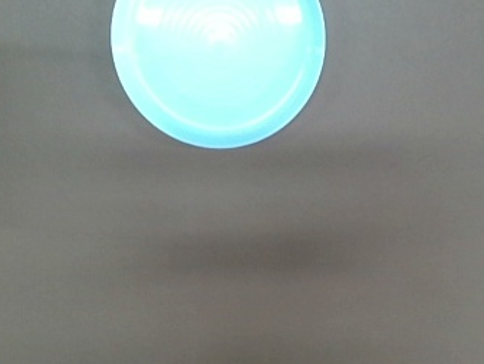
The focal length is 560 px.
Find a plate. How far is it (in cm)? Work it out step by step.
Position in the image: (219, 28)
Edges: (111, 37), (325, 37)
Size in pixels = 325 − 111 = 214 px
True size ≈ 18.5 cm
Distance from the camera = focal length × true size ÷ size in pixels = 560 × 18.5 ÷ 214 = 48.4 cm
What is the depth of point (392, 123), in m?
0.516
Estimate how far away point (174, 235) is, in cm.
53.6
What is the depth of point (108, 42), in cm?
49.3
